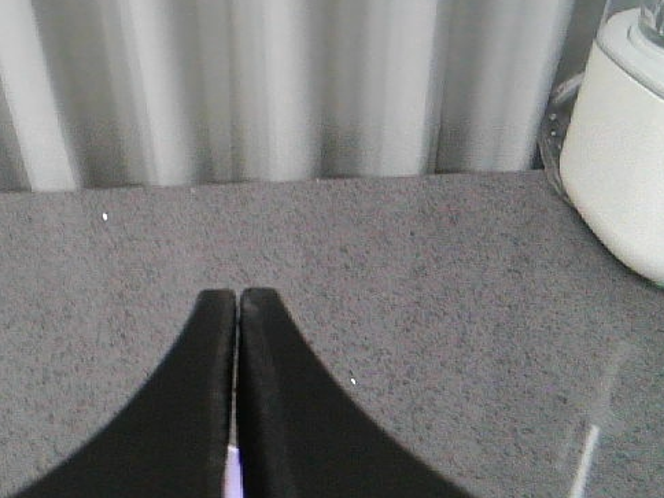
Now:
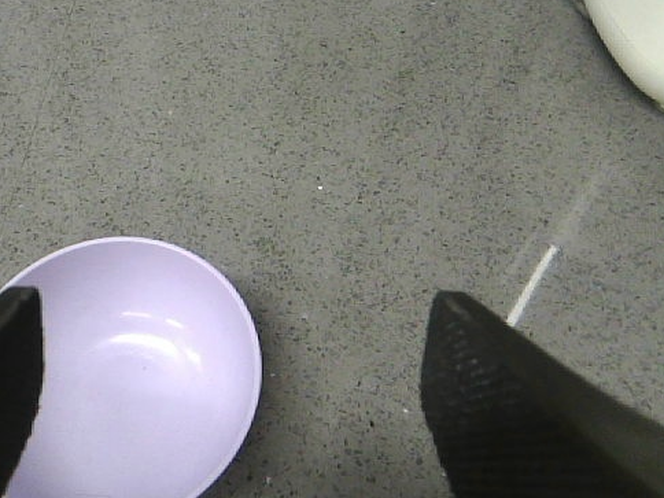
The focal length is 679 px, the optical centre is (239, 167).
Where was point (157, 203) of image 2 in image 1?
hidden
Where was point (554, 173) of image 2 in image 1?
[567, 353]
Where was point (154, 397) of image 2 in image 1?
out of view
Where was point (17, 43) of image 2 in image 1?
[79, 270]
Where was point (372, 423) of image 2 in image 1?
out of view
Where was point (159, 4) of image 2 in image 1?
[198, 227]
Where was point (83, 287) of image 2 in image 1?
hidden
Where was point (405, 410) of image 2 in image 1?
out of view
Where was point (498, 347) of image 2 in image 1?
on the gripper
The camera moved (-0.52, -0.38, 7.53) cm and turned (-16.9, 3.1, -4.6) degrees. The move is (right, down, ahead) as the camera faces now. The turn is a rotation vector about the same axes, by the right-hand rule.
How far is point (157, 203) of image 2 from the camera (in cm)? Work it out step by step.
Same point in image 1: hidden, so can't triangulate
Estimated depth ≈ 43.2 cm
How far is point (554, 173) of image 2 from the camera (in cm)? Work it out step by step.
Same point in image 1: (567, 353)
Lens distortion: small
Corrected for the turn = (567, 353) rotated by (16.9, -3.1, 4.6) degrees = (504, 169)
Disparity in x = 504 - 554 = -50 px
Pixels from centre = 504 - 239 = 265 px
Depth = (focal length × move right - pixels from centre × move ahead) / disparity = (679 × (-0.52) - 265 × 7.53) / (-50) = (-353.08 - 1995.45) / (-50) = -2348.53 / (-50) = 47.0 cm
